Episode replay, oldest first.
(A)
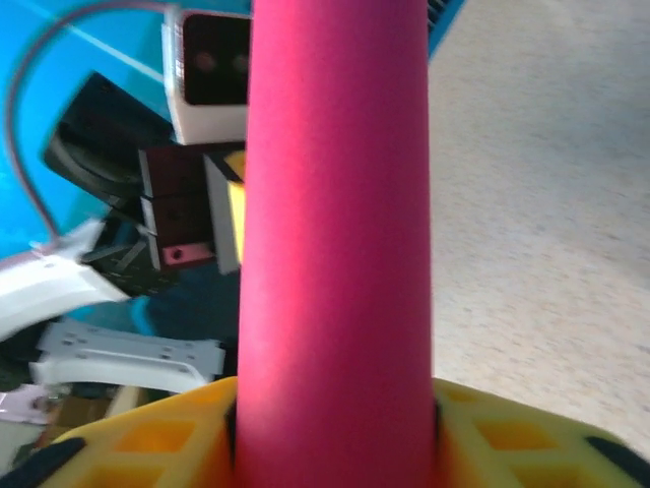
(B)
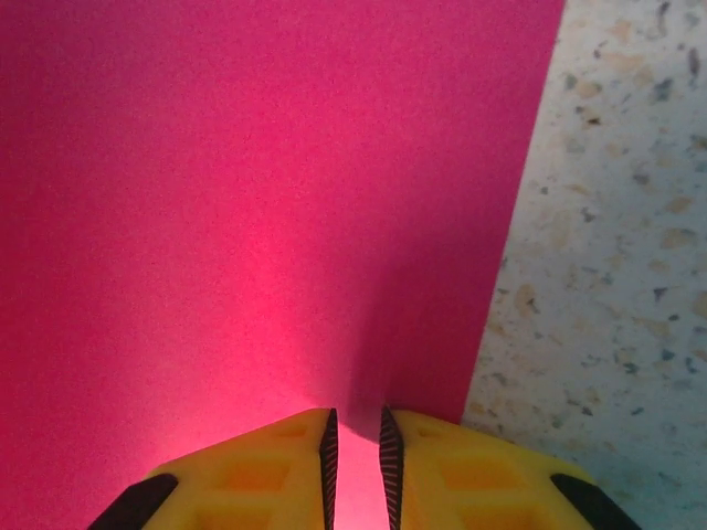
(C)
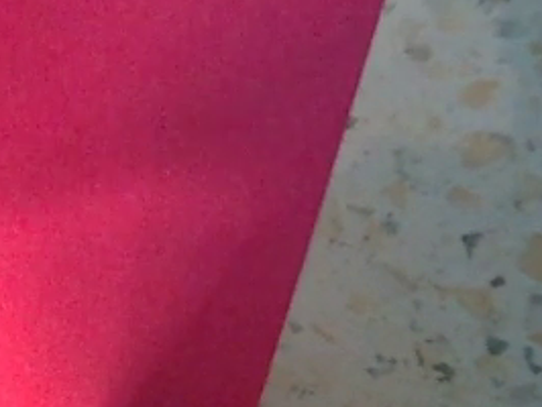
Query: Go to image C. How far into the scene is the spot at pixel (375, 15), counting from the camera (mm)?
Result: 69
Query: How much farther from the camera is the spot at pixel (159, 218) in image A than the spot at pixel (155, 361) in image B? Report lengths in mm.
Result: 86
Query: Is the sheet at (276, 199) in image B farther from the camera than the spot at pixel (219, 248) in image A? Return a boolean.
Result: False
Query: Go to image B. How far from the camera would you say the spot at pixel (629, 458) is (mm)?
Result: 69
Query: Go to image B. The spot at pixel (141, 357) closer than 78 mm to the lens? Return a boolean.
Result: False
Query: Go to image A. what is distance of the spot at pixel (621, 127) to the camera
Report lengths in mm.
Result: 341
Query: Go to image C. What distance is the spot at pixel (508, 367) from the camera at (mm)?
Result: 73
